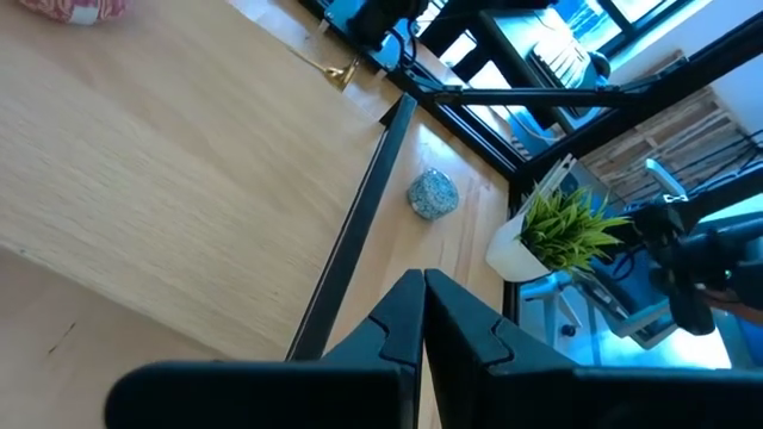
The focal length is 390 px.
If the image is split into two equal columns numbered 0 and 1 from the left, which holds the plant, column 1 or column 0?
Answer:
column 1
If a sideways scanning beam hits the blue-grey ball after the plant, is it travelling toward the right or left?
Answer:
left
